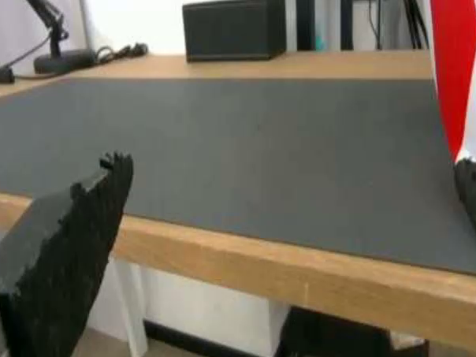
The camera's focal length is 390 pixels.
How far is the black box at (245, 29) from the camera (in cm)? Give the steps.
Actual span ≈ 22.5 cm
Edges: (185, 34), (285, 26)
Span in the image = √((285 − 185)² + (34 − 26)²) = 100 px
Distance from the camera = focal length × actual span ÷ span in the image = 390 × 22.5 ÷ 100 = 87.8 cm
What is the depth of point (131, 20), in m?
1.085
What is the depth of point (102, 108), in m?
0.584
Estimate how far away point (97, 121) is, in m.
0.530
